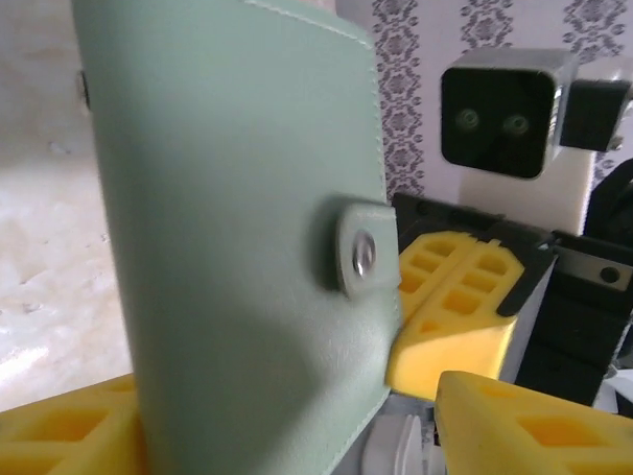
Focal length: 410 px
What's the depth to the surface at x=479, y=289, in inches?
Around 5.4 in.
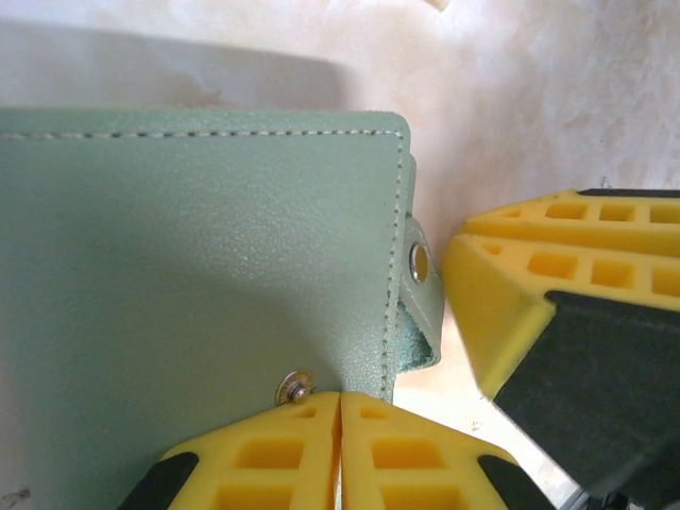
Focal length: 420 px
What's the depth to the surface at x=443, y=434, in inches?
Around 2.8 in.
